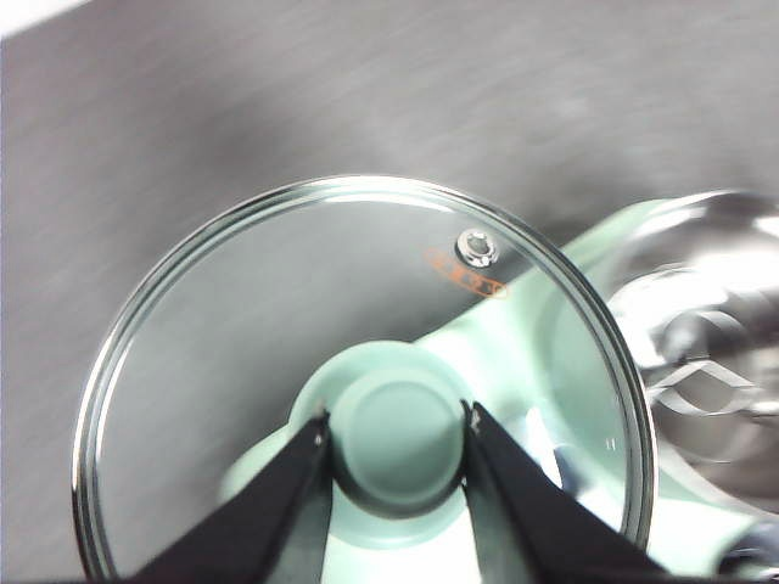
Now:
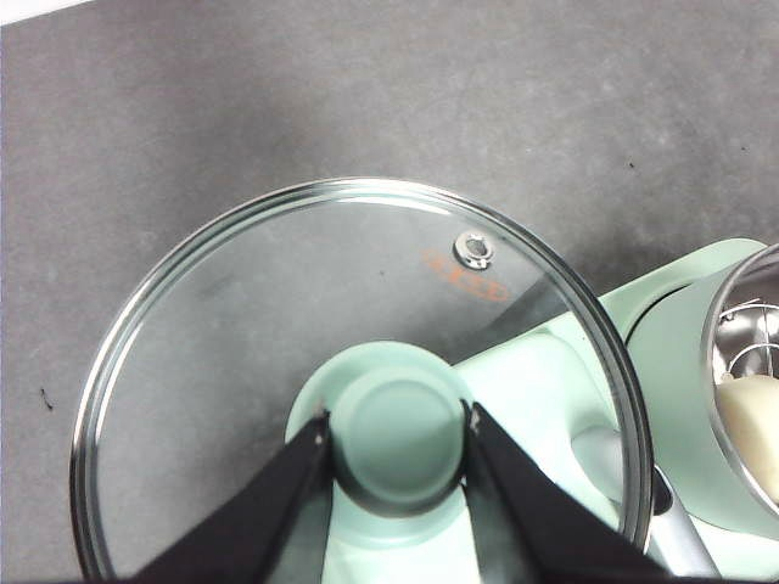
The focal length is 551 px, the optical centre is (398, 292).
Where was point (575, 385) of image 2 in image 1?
[484, 376]
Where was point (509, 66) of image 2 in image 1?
[409, 56]
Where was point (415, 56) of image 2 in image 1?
[312, 59]
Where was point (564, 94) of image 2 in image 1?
[468, 77]
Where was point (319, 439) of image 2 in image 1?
on the gripper
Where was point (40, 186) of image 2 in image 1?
out of view
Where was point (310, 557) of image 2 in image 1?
on the gripper
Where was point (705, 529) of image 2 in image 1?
hidden
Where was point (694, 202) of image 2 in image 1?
[612, 168]
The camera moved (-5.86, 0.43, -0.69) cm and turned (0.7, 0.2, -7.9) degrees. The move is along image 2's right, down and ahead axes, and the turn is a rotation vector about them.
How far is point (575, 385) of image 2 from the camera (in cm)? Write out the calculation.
In image 1: (484, 376)
Lens distortion: small
Corrected for the turn = (484, 376) rotated by (-0.7, -0.2, 7.9) degrees = (469, 394)
Shift in x = 469 - 575 = -106 px
Pixels from centre = 469 - 398 = 71 px
Depth = (focal length · move right - pixels from centre · move ahead) / shift = (551 · (-5.86) - 71 · (-0.69)) / (-106) = (-3228.86 - (-48.99)) / (-106) = -3179.87 / (-106) = 30.0 cm
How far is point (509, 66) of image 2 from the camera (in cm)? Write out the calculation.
In image 1: (409, 56)
Lens distortion: small
Corrected for the turn = (409, 56) rotated by (-0.7, -0.2, 7.9) degrees = (439, 68)
Shift in x = 439 - 509 = -70 px
Pixels from centre = 439 - 398 = 41 px
Depth = (focal length · move right - pixels from centre · move ahead) / shift = (551 · (-5.86) - 41 · (-0.69)) / (-70) = (-3228.86 - (-28.29)) / (-70) = -3200.57 / (-70) = 45.7 cm
